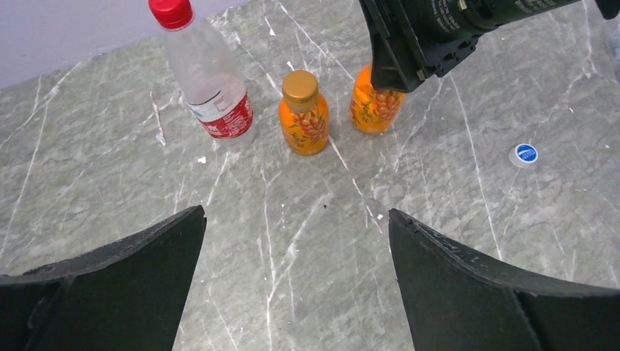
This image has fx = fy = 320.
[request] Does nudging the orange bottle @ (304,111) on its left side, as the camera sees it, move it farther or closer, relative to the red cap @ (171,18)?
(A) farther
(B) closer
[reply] (A) farther
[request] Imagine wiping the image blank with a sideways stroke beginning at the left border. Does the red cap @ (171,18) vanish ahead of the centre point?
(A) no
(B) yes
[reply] (B) yes
